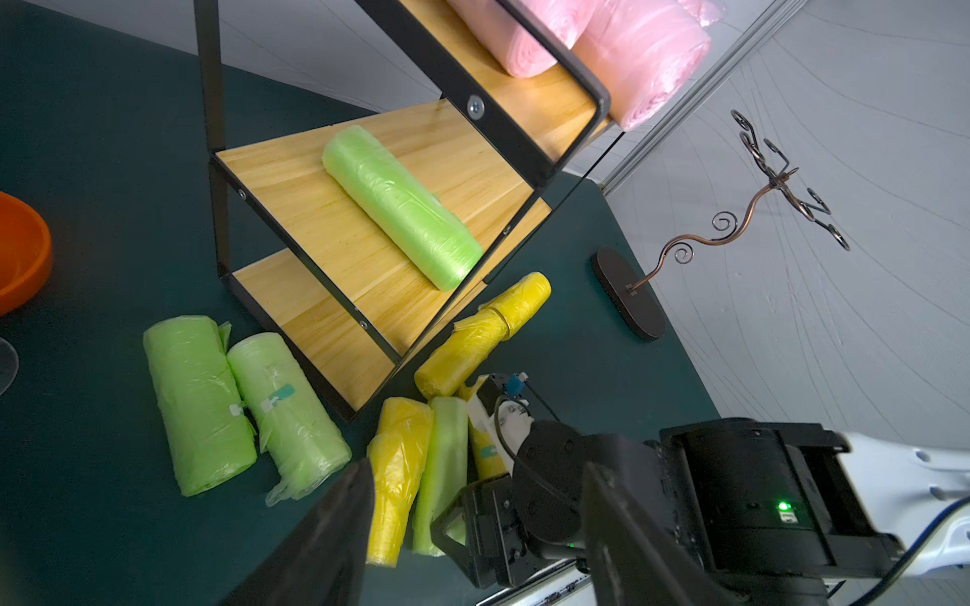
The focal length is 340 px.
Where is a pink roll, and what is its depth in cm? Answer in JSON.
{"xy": [641, 45], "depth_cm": 14.8}
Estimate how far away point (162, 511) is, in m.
0.27
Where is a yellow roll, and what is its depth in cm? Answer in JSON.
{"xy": [399, 445], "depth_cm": 32.7}
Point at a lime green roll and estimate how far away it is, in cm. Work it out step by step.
Position in the image: (436, 241)
Endpoints: (335, 135), (467, 274)
Apparent size = √((467 − 335)² + (274 − 135)²) = 192 px
True size ≈ 13.9 cm
Distance = focal length × true size ÷ apparent size = 340 × 13.9 ÷ 192 = 24.6 cm
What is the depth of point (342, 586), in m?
0.08
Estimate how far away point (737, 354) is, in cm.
71.6
